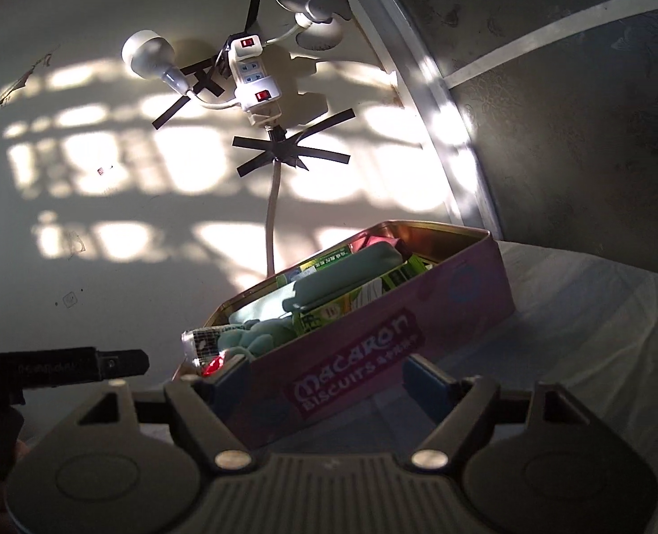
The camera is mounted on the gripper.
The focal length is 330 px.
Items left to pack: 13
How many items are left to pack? 13 items
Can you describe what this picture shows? A gripper is in front of an open pink macaron biscuits tin filled with assorted items, with a power strip and light bulb on the sunlit wall behind it.
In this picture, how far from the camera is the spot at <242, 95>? Approximately 18.6in.
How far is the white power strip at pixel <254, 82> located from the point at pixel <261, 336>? Approximately 16.2in.
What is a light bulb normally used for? Lighting up a space.
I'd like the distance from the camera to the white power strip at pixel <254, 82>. Approximately 18.5in.
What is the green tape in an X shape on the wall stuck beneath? The tape is black, not green; it's below the power strip.
